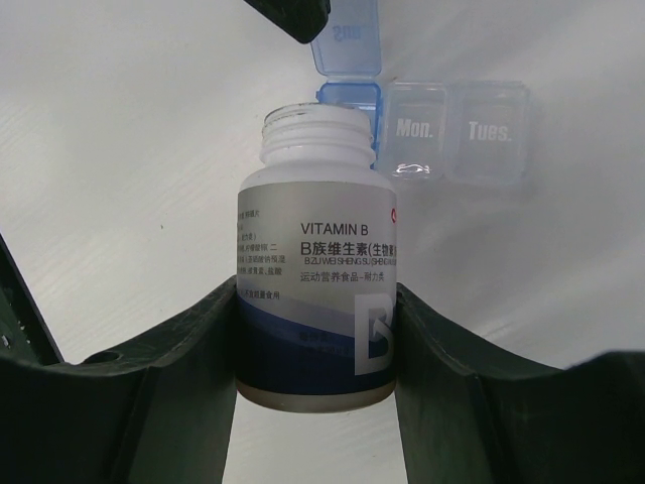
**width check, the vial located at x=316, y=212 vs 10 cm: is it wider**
no

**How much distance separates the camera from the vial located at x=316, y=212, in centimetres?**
10.3 cm

